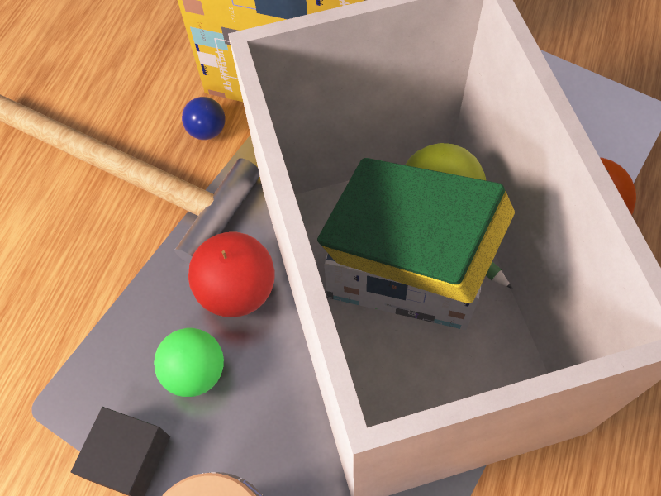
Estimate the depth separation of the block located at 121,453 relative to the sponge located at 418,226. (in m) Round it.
Depth difference is 0.09 m.
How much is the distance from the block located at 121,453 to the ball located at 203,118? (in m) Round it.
My estimate is 0.32 m.
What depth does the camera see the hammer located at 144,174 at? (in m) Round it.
Roughly 0.68 m from the viewpoint.
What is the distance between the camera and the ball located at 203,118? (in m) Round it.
Roughly 0.69 m from the viewpoint.
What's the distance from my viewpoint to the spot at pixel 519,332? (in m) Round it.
0.62 m.
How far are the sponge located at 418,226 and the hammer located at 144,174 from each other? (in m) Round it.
I get 0.32 m.
